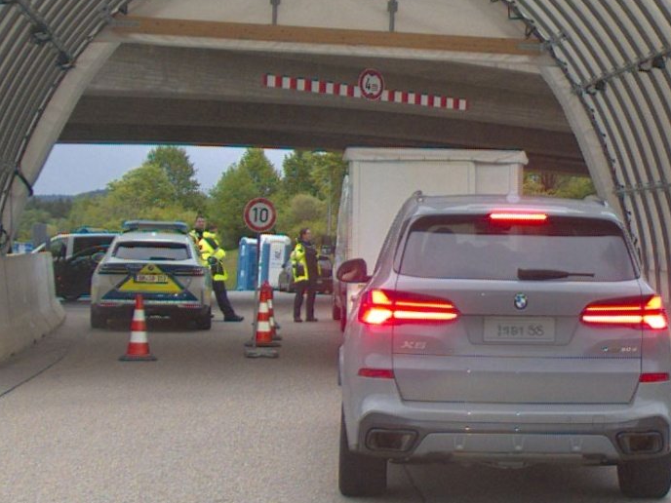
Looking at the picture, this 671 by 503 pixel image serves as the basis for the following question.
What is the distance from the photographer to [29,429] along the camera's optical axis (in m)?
12.7

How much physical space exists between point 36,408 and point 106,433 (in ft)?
6.13

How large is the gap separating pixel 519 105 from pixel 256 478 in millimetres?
32792

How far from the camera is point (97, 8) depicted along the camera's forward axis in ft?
77.4

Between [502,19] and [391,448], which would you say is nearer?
[391,448]

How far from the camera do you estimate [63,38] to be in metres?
23.1

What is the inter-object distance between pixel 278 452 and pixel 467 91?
99.3 ft

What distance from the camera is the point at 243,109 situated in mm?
43583

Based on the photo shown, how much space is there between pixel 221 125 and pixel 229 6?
59.5ft

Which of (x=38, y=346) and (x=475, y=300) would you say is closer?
(x=475, y=300)

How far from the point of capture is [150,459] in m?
11.0

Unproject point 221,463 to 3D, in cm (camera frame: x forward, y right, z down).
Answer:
(1070, -74, 134)

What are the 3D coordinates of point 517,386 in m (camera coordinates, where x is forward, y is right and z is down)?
(8.46, 0.98, 0.70)

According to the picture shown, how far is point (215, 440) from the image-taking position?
39.0 feet

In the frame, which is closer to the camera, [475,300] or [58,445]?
[475,300]

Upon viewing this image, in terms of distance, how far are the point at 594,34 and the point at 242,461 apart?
1410 cm

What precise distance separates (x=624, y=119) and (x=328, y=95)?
1509cm

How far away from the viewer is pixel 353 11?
26.1 meters

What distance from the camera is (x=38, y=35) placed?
67.0 feet

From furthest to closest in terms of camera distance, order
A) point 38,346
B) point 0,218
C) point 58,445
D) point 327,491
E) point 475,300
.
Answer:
point 0,218
point 38,346
point 58,445
point 327,491
point 475,300

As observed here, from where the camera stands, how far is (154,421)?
1317cm

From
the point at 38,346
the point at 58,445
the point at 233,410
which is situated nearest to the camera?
the point at 58,445

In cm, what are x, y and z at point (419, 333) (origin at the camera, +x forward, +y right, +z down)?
(855, 45, 43)
